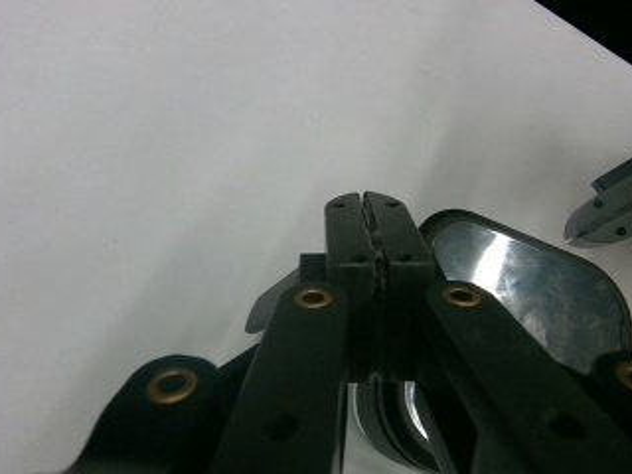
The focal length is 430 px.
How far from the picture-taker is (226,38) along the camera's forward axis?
249mm

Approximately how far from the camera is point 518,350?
0.062 meters

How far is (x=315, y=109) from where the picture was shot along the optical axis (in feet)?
0.812

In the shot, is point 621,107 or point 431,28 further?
point 621,107

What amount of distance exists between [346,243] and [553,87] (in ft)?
1.047

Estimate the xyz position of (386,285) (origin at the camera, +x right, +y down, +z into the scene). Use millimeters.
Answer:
(14, 10, 85)

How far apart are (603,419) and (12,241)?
20.0 centimetres

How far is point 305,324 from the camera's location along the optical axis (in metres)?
0.070

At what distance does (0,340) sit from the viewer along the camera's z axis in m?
0.160

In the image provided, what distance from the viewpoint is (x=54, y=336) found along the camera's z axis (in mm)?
166

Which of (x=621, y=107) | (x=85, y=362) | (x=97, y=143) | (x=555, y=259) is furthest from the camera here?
(x=621, y=107)

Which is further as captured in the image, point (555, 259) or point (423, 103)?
point (423, 103)

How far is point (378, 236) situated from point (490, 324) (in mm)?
35

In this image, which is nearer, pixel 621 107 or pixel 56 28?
pixel 56 28

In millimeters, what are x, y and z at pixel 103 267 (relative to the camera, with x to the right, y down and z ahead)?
(-88, 13, 181)

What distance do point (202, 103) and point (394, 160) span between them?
0.111 meters

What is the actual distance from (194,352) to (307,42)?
7.71 inches

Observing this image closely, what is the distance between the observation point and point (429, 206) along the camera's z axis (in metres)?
0.244

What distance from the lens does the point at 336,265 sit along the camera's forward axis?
0.276 ft

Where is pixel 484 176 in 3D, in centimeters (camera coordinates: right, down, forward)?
(10.7, -3.8, 26.7)

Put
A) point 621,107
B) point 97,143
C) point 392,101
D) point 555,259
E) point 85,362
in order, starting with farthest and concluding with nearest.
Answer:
point 621,107
point 392,101
point 97,143
point 85,362
point 555,259

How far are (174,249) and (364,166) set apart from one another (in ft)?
0.368

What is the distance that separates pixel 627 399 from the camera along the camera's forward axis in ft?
0.177
